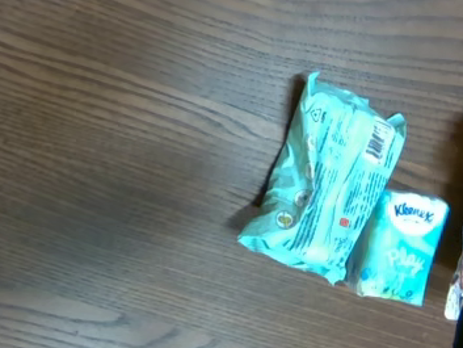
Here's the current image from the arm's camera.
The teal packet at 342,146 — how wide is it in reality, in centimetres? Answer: 6.8 centimetres
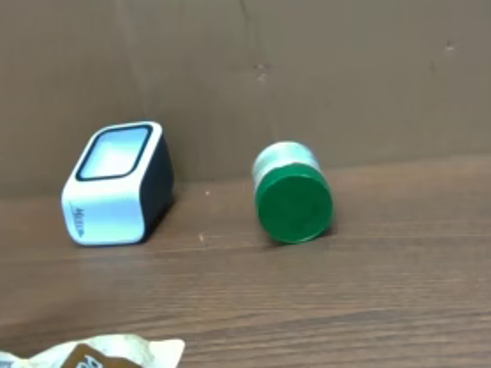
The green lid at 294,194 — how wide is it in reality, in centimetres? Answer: 6.2 centimetres
